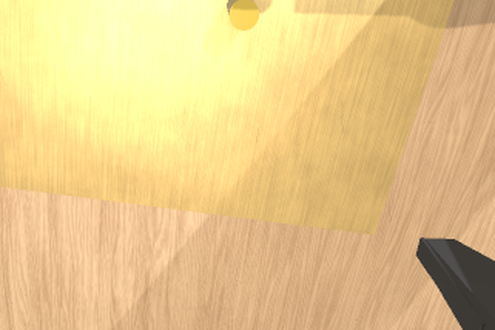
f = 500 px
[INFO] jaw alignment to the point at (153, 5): Left by 4.6 centimetres / up by 1.7 centimetres
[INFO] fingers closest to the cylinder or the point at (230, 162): The cylinder
